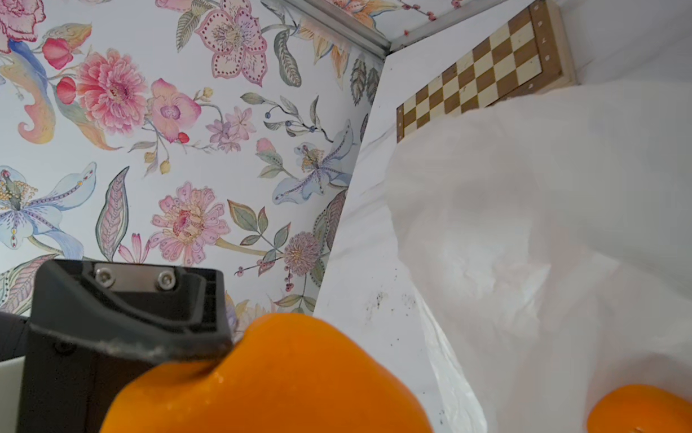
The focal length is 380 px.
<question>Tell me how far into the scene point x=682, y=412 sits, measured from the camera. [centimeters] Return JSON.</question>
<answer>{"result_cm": 31.5}</answer>
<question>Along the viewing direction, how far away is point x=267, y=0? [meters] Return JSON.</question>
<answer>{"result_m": 0.734}</answer>
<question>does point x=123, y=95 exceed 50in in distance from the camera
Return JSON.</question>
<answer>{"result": false}</answer>
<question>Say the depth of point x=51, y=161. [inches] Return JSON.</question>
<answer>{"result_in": 21.6}</answer>
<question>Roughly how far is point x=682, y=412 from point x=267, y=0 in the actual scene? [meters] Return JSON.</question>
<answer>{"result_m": 0.773}</answer>
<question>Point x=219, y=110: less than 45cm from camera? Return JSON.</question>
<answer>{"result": false}</answer>
